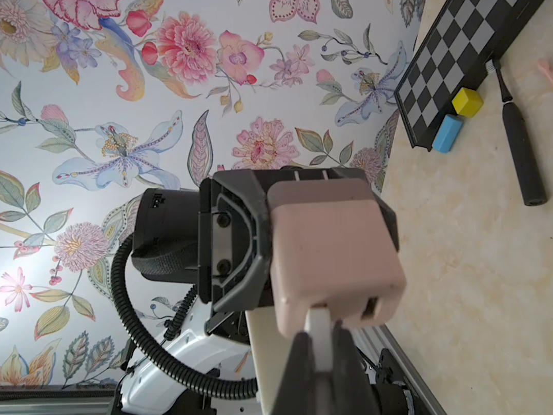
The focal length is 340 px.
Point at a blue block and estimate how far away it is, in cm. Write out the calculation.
Location: (447, 133)
Endpoints: (439, 151), (456, 115)
Span in the image = sqrt((456 - 439)^2 + (151 - 115)^2) = 40 px
Real span ≈ 6.2 cm
Distance from the camera = focal length * real span / span in the image = 340 * 6.2 / 40 = 52.7 cm
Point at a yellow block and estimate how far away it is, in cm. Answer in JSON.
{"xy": [468, 101], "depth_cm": 52.9}
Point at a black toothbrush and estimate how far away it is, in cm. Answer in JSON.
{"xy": [519, 146], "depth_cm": 43.4}
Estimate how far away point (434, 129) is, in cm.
60.2
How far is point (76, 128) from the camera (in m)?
0.674
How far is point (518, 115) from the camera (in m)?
0.451
